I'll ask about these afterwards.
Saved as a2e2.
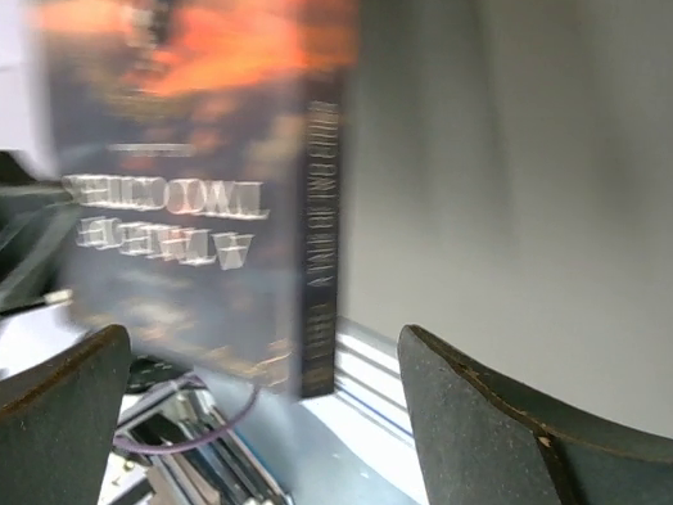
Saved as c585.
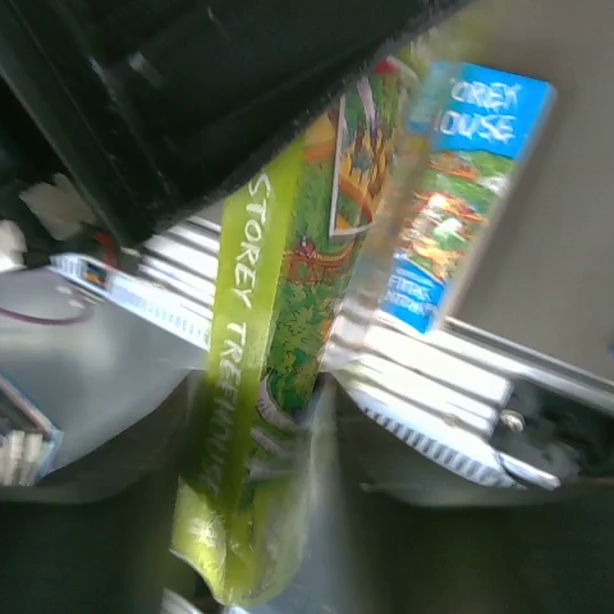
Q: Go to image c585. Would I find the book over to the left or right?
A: right
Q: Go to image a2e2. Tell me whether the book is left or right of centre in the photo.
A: left
